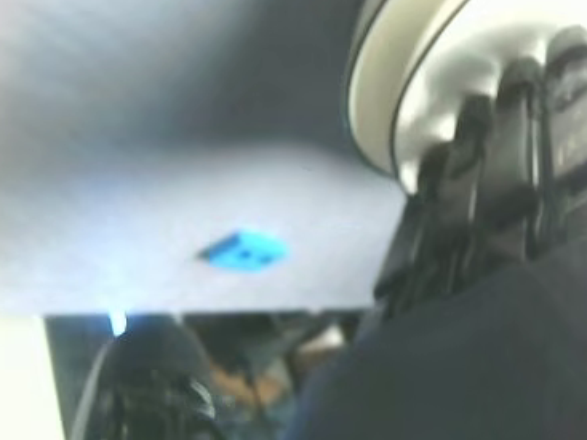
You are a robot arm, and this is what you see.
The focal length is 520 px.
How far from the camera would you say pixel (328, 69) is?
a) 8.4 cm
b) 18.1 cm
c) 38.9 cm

b)

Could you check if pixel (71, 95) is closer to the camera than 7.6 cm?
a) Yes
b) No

b)

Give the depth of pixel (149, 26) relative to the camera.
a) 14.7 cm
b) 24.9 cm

a)

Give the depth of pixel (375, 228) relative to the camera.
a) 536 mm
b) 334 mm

b)

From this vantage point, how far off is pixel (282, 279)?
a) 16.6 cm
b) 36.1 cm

b)

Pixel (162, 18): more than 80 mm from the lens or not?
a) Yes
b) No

a)

